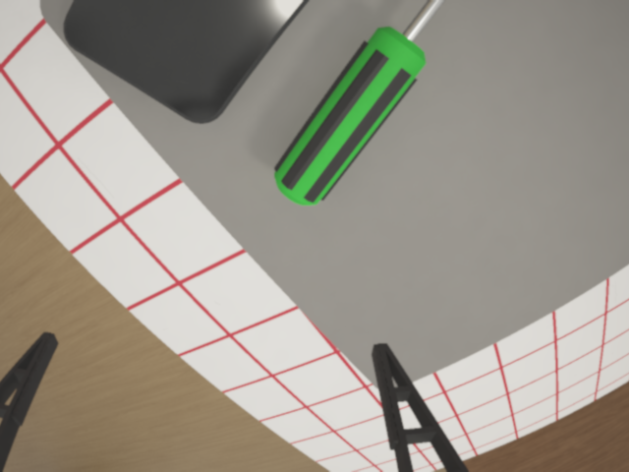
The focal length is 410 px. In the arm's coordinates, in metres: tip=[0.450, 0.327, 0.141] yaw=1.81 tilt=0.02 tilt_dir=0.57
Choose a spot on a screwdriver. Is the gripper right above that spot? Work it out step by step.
Screwdriver: pixel (353, 110)
Going straight down, the gripper lands at: (231, 195)
Error right in the picture ~ 0.049 m
Error up in the picture ~ 0.048 m
Picture right, in the arm's axes = (cos(yaw), sin(yaw)) = (cos(1.81), sin(1.81)) = (-0.237, 0.972)
Picture up, in the arm's axes = (-sin(yaw), cos(yaw)) = (-0.972, -0.237)
Move = error right * picture right + error up * picture up = 0.049 * (-0.237, 0.972) + 0.048 * (-0.972, -0.237) = (-0.058, 0.036) m
New position = tip + move = (0.450, 0.327) + (-0.058, 0.036) = (0.392, 0.363) m
Distance to move = sqrt((-0.058)**2 + 0.036**2) = 0.068 m
Lined up (within 0.02 m)? 0.068 >= 0.02, so no
